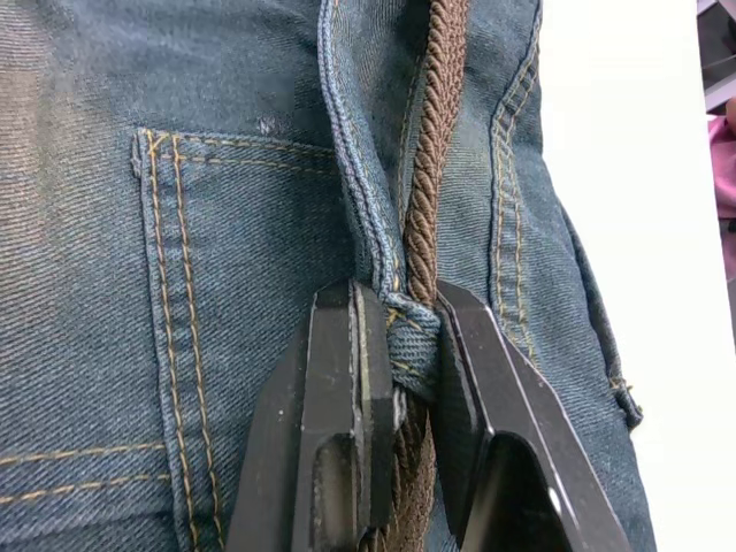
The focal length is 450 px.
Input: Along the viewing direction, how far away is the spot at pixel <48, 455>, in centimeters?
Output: 7.7
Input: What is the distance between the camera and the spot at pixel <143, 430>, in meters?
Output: 0.084
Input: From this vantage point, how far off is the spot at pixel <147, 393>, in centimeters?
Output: 8.6
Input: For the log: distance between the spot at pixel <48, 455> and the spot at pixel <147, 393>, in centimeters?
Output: 1.8
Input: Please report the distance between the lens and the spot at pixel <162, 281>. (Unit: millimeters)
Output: 96
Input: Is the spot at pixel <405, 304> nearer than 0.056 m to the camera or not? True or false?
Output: False.
